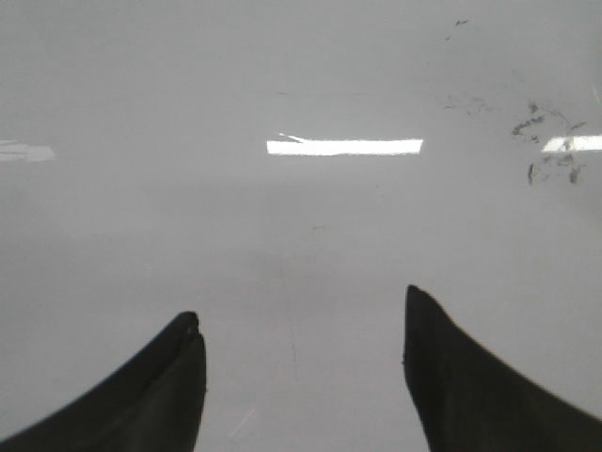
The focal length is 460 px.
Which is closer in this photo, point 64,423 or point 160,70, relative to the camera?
point 64,423

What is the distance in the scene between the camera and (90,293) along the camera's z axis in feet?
1.17

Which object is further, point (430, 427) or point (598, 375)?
point (598, 375)

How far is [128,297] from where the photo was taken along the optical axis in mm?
354

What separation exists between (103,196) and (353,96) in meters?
0.20

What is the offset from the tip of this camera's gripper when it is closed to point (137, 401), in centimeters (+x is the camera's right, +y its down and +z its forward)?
(-2.9, -0.2, -4.2)

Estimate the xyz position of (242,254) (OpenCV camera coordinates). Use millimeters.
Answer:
(-42, 30, 347)

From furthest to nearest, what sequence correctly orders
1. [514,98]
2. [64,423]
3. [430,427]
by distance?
[514,98] > [430,427] > [64,423]

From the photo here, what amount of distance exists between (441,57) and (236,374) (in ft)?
0.92

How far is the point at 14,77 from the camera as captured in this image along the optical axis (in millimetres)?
342

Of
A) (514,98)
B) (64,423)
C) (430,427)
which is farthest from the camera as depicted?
(514,98)

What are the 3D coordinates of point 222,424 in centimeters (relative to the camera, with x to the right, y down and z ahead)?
(-5.9, 16.2, 36.2)

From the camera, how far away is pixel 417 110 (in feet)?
1.10

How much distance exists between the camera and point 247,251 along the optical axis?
1.136 ft

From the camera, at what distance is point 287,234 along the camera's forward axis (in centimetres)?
34.4

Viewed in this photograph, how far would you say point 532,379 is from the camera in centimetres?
34.1

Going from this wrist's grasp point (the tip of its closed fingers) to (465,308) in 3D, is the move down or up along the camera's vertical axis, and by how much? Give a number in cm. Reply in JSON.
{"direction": "down", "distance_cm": 3.7}

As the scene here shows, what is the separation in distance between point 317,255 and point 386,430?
0.14 m

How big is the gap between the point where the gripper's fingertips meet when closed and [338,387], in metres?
0.26

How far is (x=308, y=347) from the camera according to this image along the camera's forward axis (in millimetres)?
352

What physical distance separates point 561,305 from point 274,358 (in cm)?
21.6

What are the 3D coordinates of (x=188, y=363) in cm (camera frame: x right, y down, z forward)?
(-2.3, 3.2, 9.9)

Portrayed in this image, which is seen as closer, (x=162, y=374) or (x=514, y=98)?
(x=162, y=374)

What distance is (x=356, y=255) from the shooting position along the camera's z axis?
343mm

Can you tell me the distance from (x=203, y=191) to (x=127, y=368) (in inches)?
10.43

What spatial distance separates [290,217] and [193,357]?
0.24 metres

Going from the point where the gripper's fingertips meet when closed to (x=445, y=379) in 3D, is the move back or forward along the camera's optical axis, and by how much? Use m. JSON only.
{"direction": "back", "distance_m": 0.027}
